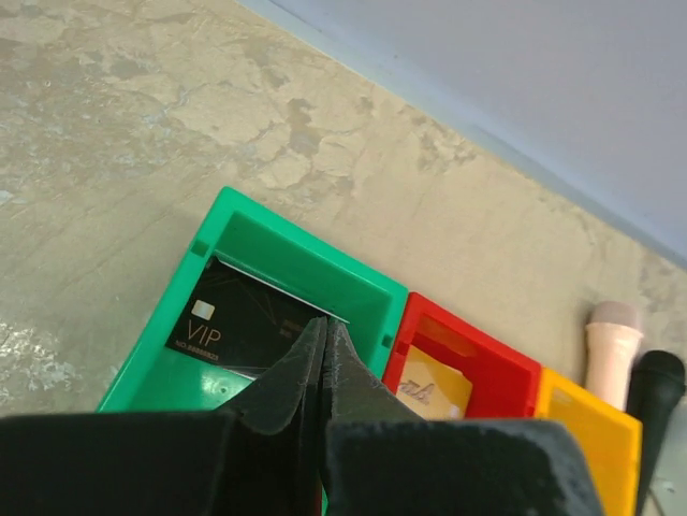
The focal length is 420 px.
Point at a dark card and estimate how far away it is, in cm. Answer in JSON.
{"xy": [237, 325], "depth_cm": 24.6}
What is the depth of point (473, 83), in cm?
39.4
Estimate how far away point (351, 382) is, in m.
0.090
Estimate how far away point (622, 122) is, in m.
0.398
